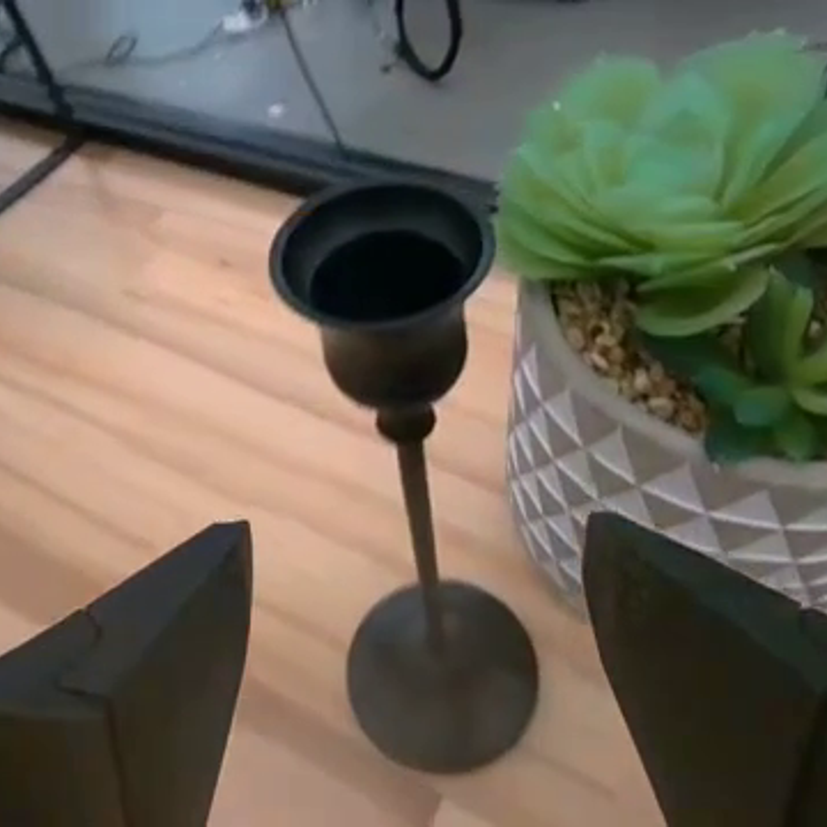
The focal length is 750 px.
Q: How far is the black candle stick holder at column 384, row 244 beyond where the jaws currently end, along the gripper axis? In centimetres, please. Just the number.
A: 2.7
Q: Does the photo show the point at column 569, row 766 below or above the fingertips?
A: below
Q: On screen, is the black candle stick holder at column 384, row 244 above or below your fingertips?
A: above
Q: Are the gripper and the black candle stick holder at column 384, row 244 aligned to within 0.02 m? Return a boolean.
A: false
